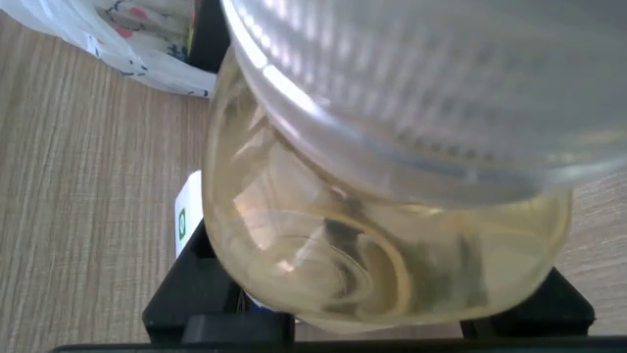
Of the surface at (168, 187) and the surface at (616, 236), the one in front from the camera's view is the surface at (168, 187).
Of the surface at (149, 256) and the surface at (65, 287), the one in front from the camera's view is the surface at (65, 287).
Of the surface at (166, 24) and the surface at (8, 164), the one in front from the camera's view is the surface at (8, 164).
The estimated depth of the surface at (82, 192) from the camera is 20.5 cm.
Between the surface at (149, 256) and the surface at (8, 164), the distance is 10.1 cm.
